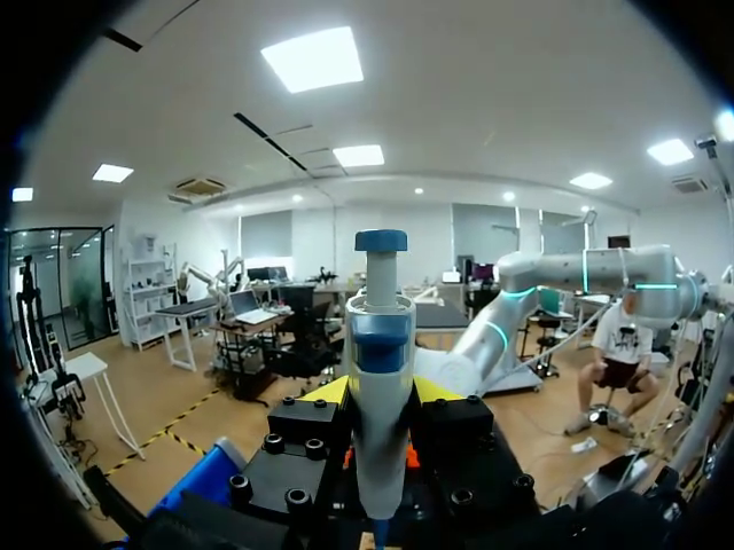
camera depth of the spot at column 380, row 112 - 6.0 ft
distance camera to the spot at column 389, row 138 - 7.8 ft
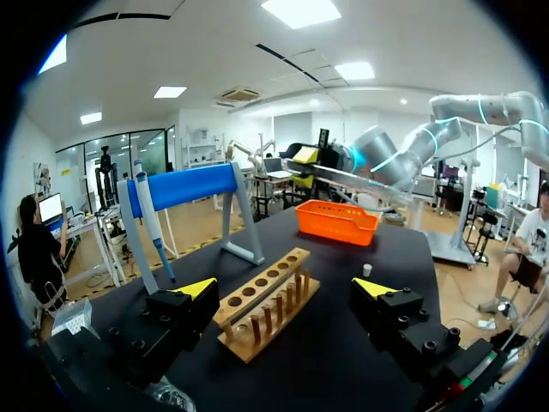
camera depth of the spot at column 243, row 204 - 1.5 ft
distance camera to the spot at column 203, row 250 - 1.8 ft
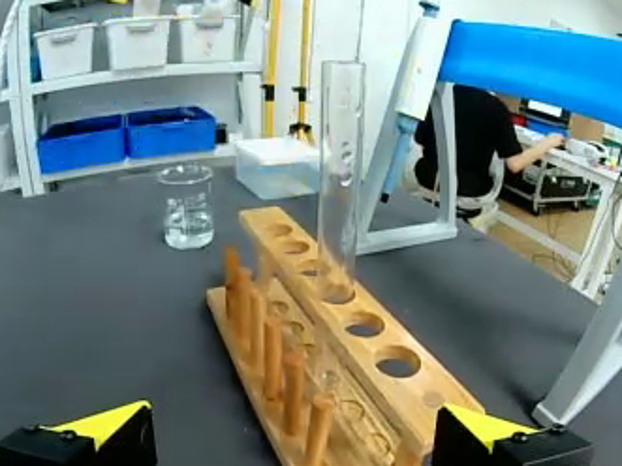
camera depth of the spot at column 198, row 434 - 0.7 ft
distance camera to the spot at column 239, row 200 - 1.9 ft
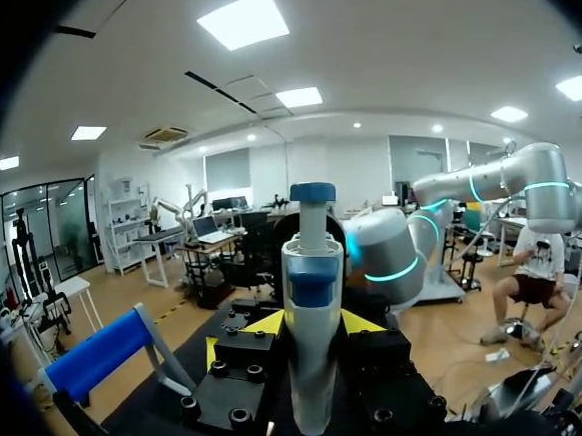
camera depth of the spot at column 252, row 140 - 16.4 ft
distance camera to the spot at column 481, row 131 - 9.7 ft
